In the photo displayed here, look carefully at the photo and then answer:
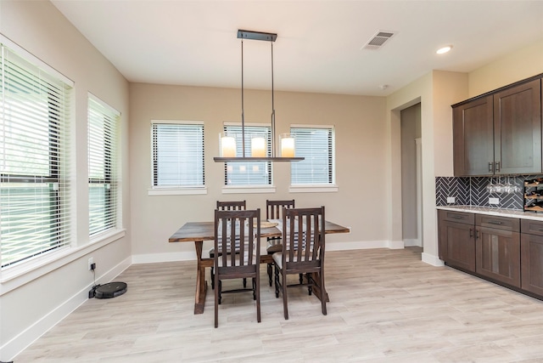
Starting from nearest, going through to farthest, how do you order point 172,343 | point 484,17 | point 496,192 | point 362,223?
point 172,343
point 484,17
point 496,192
point 362,223

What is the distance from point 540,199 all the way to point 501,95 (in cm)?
135

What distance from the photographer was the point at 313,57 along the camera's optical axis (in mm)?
3396

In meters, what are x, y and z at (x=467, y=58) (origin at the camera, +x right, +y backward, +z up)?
(2.70, -3.50, 1.70)

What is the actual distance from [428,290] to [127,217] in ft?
14.1

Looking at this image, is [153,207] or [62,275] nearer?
[62,275]

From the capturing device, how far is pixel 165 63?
3.50 metres

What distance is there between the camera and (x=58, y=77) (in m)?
2.41

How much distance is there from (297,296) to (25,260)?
2.50 meters

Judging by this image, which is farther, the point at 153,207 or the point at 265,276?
the point at 153,207

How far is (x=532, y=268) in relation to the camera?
2.70 meters

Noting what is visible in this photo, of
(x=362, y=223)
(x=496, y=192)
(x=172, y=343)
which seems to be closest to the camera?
(x=172, y=343)

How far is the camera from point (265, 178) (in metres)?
4.60

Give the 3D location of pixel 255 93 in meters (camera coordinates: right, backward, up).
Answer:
(-0.28, -4.53, 1.56)

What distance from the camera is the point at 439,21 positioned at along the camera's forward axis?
2652mm

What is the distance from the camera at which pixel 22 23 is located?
6.50ft

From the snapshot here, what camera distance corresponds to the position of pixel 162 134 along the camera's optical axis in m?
4.28

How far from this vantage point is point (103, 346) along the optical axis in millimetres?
2016

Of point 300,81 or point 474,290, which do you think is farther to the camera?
point 300,81

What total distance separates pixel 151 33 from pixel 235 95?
5.92 ft

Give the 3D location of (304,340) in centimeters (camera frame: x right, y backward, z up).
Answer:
(27, -206, -129)

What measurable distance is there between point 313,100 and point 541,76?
2.95m

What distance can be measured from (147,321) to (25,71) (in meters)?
2.38
